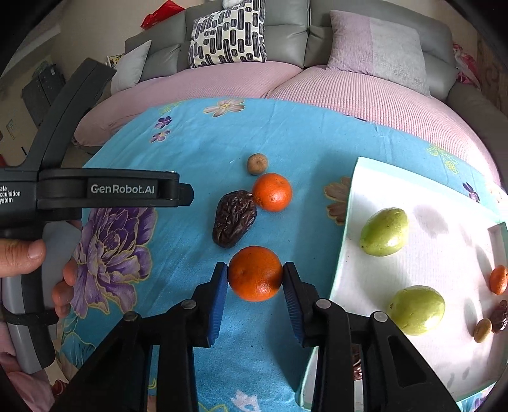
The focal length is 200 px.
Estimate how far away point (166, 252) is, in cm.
18.0
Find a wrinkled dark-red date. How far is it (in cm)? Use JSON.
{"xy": [237, 212], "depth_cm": 16.8}
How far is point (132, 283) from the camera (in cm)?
16.3
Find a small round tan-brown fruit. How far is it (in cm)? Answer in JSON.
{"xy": [258, 162], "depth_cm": 21.8}
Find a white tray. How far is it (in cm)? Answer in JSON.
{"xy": [367, 285], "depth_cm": 13.6}
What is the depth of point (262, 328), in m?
0.133
